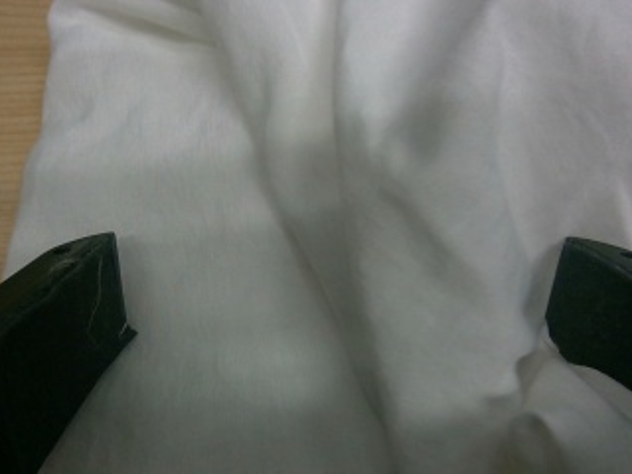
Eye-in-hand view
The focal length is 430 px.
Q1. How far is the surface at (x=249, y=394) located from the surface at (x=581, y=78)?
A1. That's roughly 12.3 cm.

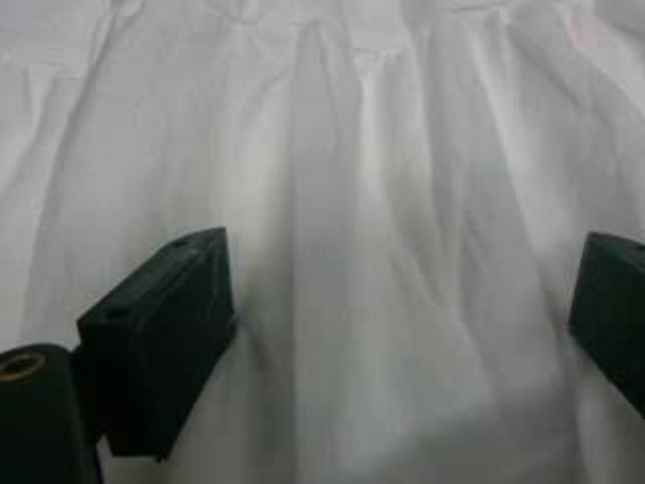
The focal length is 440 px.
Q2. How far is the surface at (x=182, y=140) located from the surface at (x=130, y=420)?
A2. That's roughly 13.7 cm.

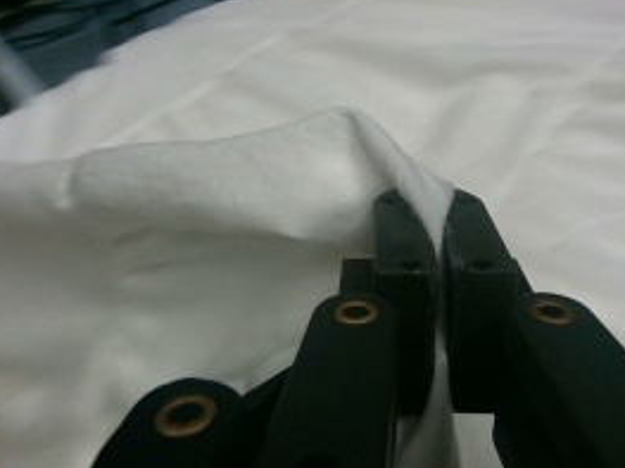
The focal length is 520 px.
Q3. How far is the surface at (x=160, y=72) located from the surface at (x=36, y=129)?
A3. That's roughly 9.7 cm.

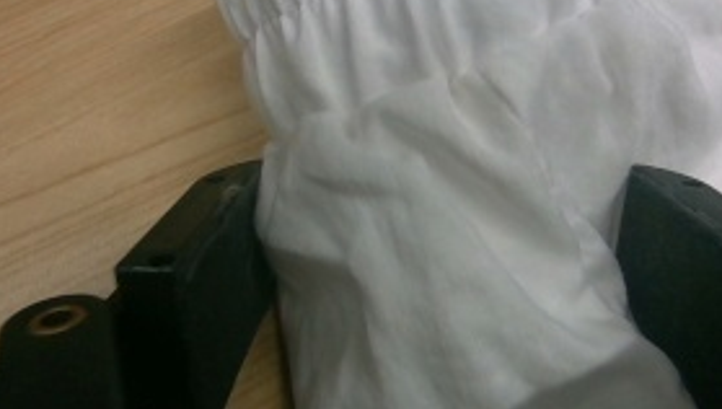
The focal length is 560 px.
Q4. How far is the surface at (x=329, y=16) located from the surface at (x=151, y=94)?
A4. That's roughly 4.9 cm.

